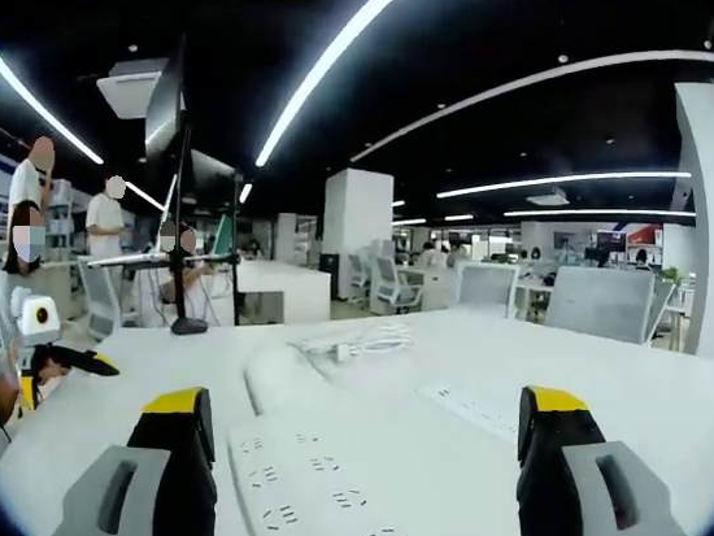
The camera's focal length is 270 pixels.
> Of the surface at (474,470) and the surface at (397,217), which sits deeper in the scene?
The surface at (397,217).
> Of the surface at (484,380) and the surface at (418,244), which sits deeper in the scene?
The surface at (418,244).
> Of the surface at (297,495) and the surface at (493,217), which sits deeper in the scene?
The surface at (493,217).
> distance camera the surface at (188,339)
20.3 inches.
> What's the as-the-crow-flies distance from the surface at (397,217) to the surface at (484,380)?
203.2 inches.
> If I drew a straight line from the surface at (493,217) to the surface at (418,244), how long would it be?
59.7 inches.
